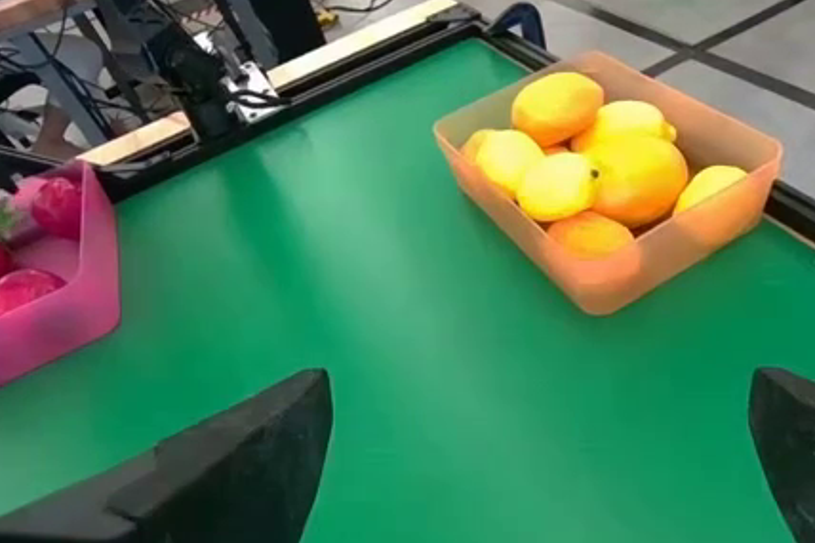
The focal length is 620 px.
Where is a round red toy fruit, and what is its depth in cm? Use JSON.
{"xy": [58, 199], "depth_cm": 68.3}
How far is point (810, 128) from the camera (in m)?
1.934
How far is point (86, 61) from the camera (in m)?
2.230
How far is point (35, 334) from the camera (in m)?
0.551
